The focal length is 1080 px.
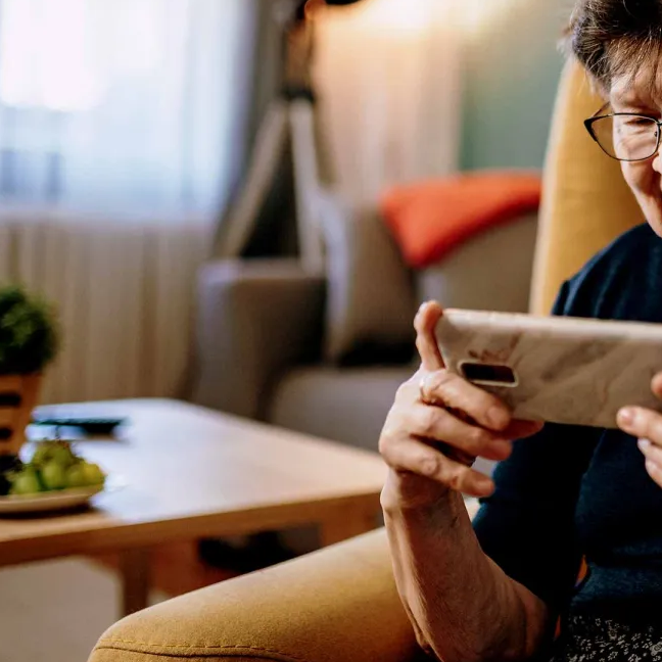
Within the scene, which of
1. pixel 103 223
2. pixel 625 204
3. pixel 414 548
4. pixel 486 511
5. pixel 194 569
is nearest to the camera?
pixel 414 548

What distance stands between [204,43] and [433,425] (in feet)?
8.57

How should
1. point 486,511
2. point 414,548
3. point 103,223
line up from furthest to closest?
point 103,223, point 486,511, point 414,548

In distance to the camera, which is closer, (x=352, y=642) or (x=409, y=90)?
(x=352, y=642)

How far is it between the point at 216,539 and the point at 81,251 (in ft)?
3.08

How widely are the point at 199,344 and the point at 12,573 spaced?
75 centimetres

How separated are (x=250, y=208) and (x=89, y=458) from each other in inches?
69.0

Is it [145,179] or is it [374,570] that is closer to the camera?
[374,570]

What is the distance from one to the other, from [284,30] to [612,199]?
7.22ft

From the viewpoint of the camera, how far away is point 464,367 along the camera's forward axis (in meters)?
0.71

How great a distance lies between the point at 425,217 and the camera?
8.60 feet

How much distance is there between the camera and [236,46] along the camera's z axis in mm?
3182

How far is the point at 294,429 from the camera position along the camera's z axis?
2494 mm

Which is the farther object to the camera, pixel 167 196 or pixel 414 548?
pixel 167 196

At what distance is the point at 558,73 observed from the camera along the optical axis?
10.4 feet

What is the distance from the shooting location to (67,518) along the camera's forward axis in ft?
3.87

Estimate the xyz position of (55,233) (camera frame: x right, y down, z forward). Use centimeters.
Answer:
(-74, -26, 292)

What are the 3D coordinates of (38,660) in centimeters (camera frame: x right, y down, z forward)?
(-50, 56, 185)

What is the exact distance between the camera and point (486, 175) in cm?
288

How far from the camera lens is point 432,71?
350 centimetres

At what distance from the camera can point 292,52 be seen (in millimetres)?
3325

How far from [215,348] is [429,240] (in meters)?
0.59

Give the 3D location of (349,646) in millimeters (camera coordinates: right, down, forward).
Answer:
(15, 251, 868)
